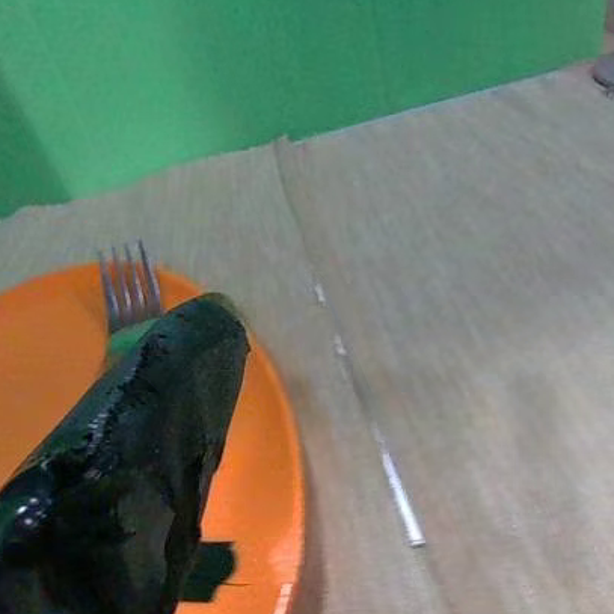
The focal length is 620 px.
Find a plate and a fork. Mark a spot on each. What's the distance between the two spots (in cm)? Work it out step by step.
Plate: pixel (6, 368), depth ≈ 26.1 cm
Fork: pixel (132, 287), depth ≈ 26.7 cm
Difference across the image ≈ 6.0 cm
Depth difference = 26.7 - 26.1 = 0.6 cm
Distance = √(difference across the image² + depth difference²) = √(6.0² + 0.6²) = 6.0 cm
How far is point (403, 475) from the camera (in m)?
0.209
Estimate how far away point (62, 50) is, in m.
0.338
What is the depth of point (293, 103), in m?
0.394
